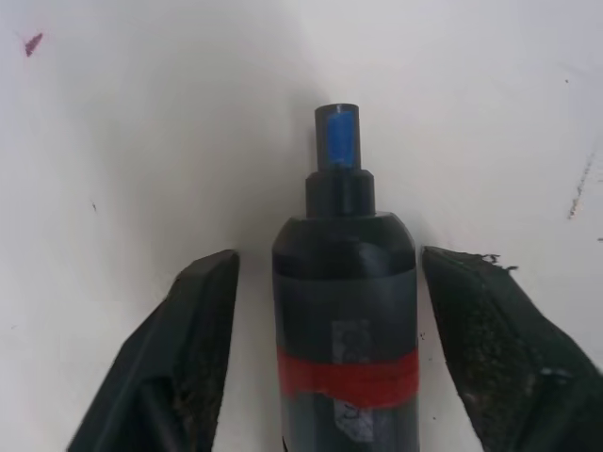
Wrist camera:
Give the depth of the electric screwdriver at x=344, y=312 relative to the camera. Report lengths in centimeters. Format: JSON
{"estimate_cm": 7.8}
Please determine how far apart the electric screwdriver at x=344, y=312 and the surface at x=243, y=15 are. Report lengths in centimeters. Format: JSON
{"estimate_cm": 7.3}
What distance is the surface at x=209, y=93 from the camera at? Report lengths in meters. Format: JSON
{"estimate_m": 0.089}
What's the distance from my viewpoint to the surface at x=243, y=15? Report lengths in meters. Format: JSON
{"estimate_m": 0.087}
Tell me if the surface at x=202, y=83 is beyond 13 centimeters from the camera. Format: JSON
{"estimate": false}
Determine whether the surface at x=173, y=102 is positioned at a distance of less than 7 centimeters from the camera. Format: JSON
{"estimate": false}
